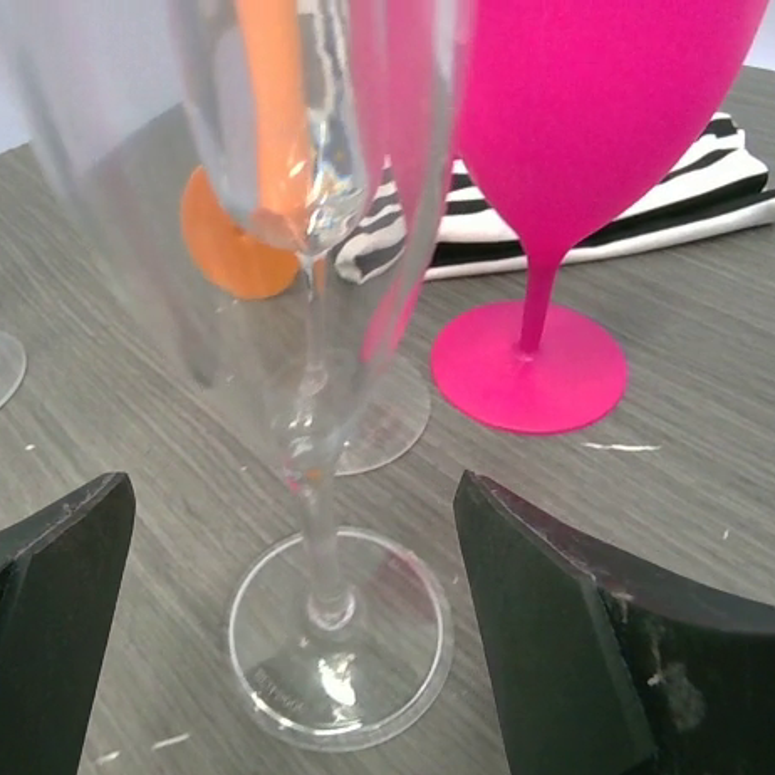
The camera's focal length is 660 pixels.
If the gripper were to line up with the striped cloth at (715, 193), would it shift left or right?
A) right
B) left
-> A
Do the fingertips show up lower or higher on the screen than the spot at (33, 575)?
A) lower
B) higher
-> B
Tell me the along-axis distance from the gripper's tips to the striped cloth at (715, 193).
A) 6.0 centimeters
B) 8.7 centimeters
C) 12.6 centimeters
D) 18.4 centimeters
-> D
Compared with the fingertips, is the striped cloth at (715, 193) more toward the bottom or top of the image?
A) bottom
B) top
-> B
